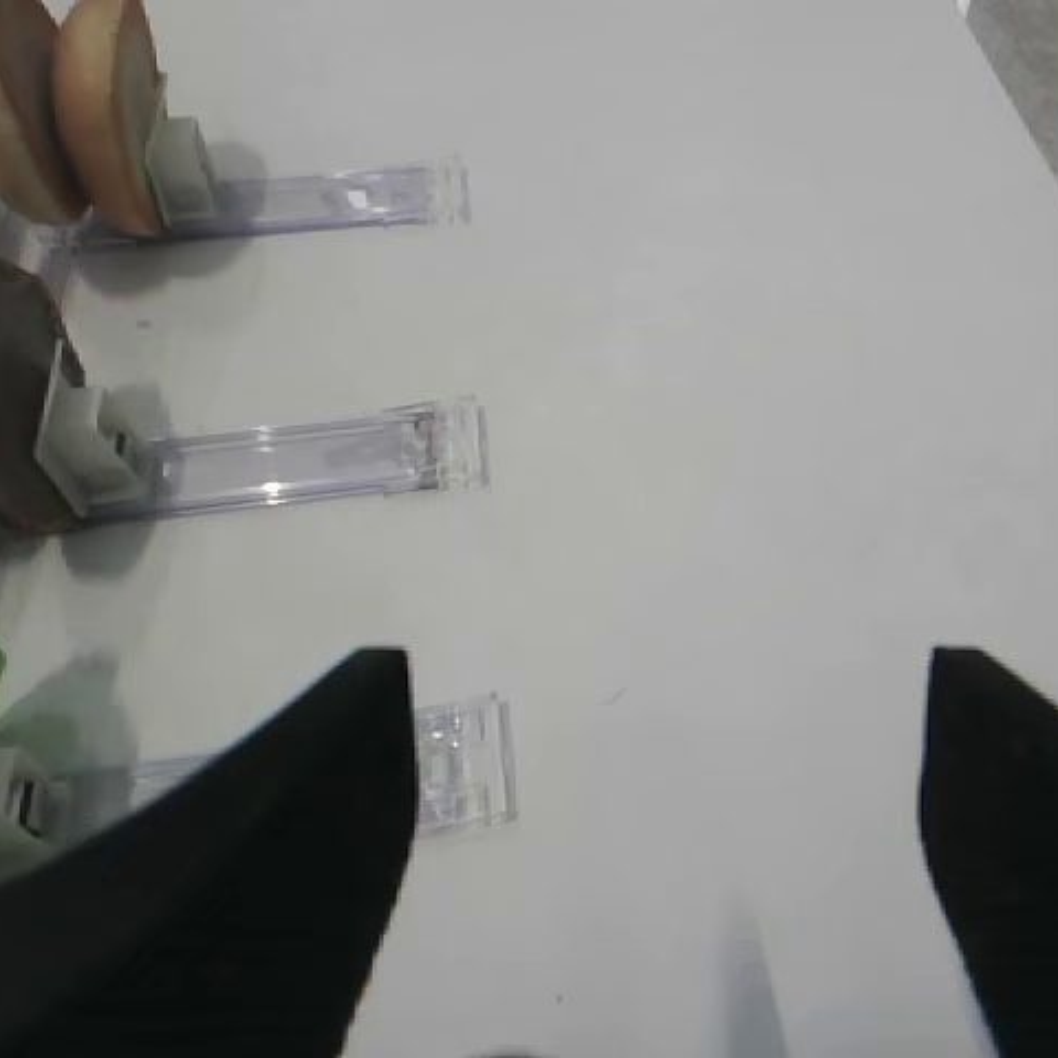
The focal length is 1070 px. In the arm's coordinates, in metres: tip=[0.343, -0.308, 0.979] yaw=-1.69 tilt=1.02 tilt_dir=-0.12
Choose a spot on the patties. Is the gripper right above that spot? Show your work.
Patties: at (7, 389)
Spot straight below the gripper: (664, 1055)
Error right in the image ≈ -0.205 m
Error up in the image ≈ 0.177 m
Image right, in the arm's axes = (cos(yaw), sin(yaw)) = (cos(-1.69), sin(-1.69)) = (-0.119, -0.993)
Image up, in the arm's axes = (-sin(yaw), cos(yaw)) = (0.993, -0.119)
Move = error right · image right + error up · image up = -0.205 · (-0.119, -0.993) + 0.177 · (0.993, -0.119) = (0.200, 0.183) m
Target = tip + move = (0.343, -0.308) + (0.200, 0.183) = (0.543, -0.125) m
Distance to move = √(0.200² + 0.183²) = 0.271 m
Lined up (within 0.02 m)? 0.271 ≥ 0.02, so no
